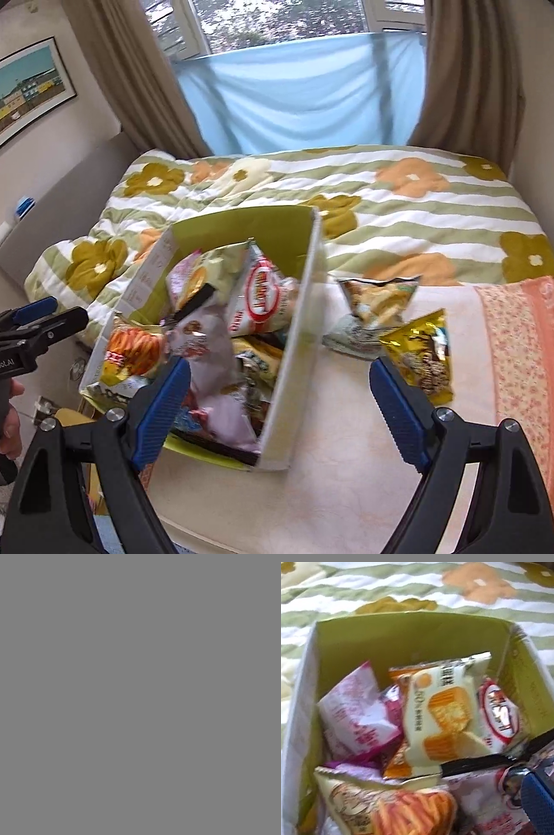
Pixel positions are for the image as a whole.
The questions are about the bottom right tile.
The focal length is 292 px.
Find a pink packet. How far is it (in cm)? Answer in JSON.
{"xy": [355, 715], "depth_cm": 30.9}
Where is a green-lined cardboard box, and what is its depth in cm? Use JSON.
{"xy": [534, 687], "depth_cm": 32.5}
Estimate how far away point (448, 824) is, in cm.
19.2
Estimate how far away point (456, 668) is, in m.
0.278
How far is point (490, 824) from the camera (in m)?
0.194
